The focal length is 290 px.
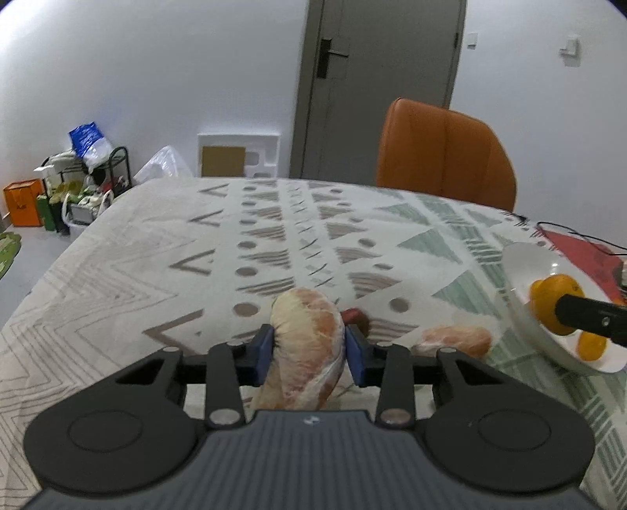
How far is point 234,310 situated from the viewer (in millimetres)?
209

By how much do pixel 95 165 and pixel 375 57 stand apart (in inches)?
64.93

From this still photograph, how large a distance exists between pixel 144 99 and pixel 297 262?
5.366 ft

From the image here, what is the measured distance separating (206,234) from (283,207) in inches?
4.26

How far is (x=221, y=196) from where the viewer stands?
37.2 cm

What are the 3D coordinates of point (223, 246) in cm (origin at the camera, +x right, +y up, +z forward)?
(-8.7, 1.6, 28.0)

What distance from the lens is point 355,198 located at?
0.409 m

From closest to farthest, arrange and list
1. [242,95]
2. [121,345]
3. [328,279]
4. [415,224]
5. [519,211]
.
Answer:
[121,345]
[328,279]
[415,224]
[519,211]
[242,95]

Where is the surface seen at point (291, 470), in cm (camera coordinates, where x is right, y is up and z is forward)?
(-0.4, -3.8, 4.4)

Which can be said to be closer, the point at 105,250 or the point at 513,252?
the point at 105,250

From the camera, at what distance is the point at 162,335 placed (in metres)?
0.181

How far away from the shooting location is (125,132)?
1.345 m

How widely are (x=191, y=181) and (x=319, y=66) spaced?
128.0 centimetres

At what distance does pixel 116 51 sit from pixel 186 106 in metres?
0.617

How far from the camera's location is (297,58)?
4.113ft

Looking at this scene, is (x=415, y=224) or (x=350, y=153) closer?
(x=415, y=224)

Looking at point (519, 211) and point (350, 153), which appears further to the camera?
point (350, 153)

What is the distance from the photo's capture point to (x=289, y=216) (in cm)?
34.4

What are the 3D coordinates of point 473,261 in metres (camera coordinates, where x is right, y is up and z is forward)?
(0.194, 0.000, 0.311)

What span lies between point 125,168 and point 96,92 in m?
0.547

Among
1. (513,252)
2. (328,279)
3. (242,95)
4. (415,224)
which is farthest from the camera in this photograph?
(242,95)

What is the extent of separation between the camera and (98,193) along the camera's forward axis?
48.10 inches

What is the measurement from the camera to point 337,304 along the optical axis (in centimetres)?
22.6
